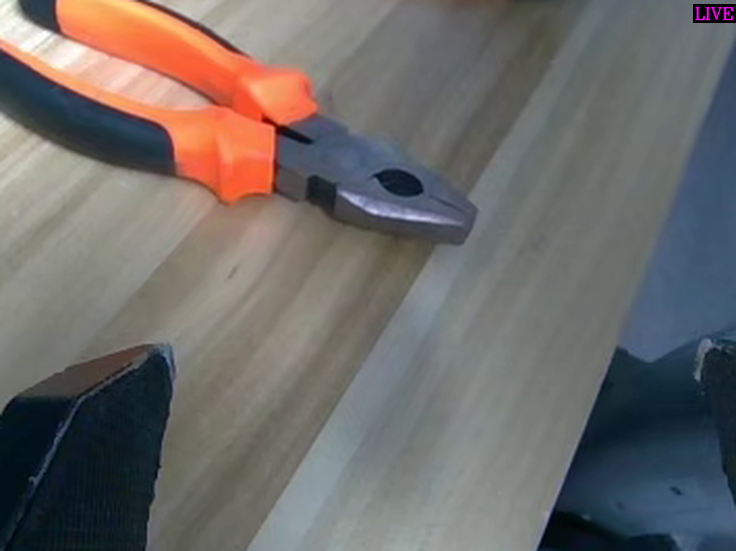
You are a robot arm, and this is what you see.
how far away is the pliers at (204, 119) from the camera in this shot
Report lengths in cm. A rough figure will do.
22 centimeters

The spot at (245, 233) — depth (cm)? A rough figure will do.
22 centimeters

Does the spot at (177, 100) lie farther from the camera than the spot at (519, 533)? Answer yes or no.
Yes

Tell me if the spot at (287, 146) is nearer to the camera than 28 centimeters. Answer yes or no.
Yes

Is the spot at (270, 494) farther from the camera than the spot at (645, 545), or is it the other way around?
The spot at (645, 545)

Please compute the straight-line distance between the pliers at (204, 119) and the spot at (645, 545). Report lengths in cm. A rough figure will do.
37 centimeters

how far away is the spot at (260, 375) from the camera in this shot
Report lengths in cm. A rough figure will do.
20 centimeters

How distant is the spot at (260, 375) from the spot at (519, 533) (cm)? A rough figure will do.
7 centimeters

